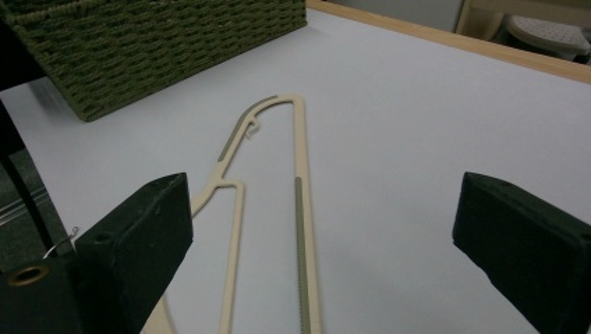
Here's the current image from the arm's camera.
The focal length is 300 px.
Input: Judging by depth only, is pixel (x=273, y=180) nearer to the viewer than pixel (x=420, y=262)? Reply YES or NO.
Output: NO
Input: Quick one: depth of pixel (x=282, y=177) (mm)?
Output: The camera is 274mm from pixel (x=282, y=177).
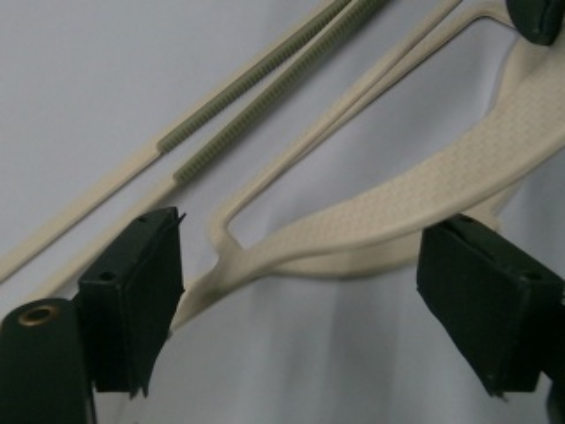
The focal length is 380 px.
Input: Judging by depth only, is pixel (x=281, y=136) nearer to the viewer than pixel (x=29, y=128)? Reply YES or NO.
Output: YES
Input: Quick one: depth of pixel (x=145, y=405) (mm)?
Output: The camera is 136mm from pixel (x=145, y=405).
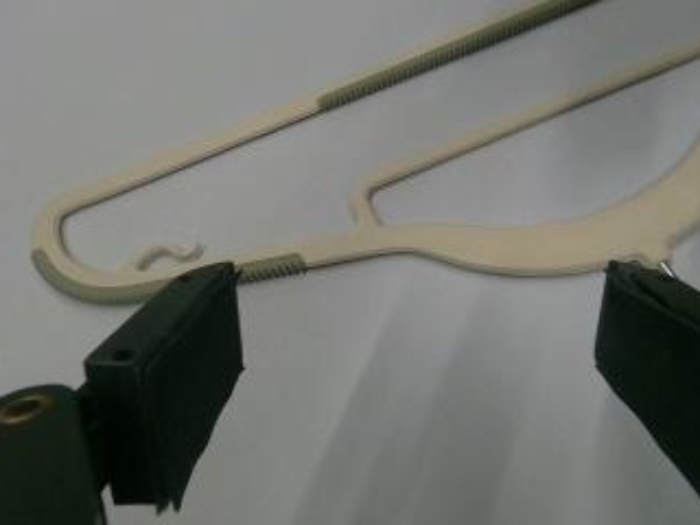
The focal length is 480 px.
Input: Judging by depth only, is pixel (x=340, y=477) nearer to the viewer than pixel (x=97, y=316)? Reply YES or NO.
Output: YES
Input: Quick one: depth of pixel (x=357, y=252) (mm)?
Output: The camera is 156mm from pixel (x=357, y=252).
